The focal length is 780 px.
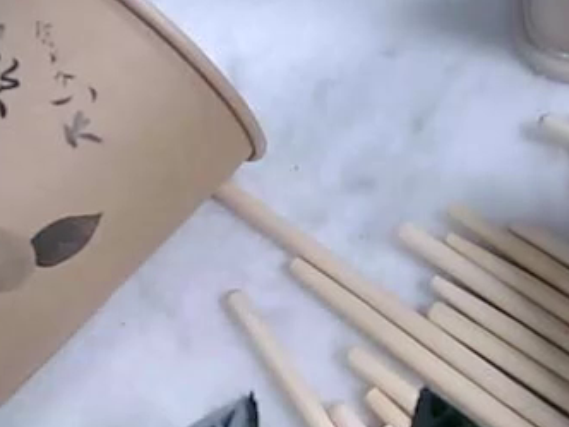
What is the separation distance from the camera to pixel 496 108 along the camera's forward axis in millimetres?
186

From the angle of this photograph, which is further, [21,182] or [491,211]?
[491,211]

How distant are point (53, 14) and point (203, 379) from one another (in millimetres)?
79

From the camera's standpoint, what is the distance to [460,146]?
18.3cm

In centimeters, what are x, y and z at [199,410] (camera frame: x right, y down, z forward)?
(-1.8, 4.2, 16.3)

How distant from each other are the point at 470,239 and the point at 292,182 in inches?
1.70

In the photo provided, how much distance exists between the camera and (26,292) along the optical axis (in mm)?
141

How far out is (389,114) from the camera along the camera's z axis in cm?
18.9

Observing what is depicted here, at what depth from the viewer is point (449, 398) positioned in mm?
157

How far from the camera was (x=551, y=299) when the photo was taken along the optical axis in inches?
6.37

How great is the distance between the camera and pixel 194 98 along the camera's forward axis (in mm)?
144

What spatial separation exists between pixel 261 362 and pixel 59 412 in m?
0.045

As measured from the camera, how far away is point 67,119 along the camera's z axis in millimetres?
137

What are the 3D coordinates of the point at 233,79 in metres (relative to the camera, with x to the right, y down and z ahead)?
(-0.013, -0.034, 0.200)

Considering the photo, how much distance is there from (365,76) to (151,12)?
0.070 meters

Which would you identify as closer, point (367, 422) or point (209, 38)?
point (367, 422)

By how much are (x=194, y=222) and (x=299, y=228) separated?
0.025m

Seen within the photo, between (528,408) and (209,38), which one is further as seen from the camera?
(209,38)

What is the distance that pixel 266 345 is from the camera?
0.540 feet

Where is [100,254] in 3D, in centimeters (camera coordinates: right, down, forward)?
(-3.5, 0.8, 14.7)
